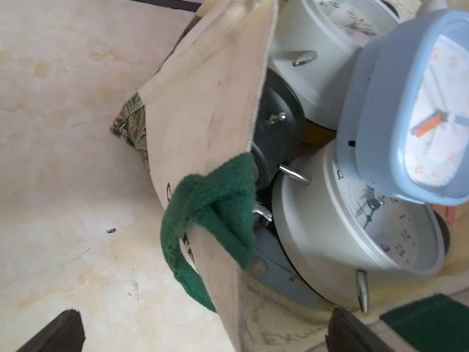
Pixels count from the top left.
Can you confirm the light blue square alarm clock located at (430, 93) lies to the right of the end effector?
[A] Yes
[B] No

[A]

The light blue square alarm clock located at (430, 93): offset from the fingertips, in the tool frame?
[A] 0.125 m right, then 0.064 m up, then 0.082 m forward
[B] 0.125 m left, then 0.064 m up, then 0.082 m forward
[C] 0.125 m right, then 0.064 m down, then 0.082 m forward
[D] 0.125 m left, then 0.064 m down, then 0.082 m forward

[A]

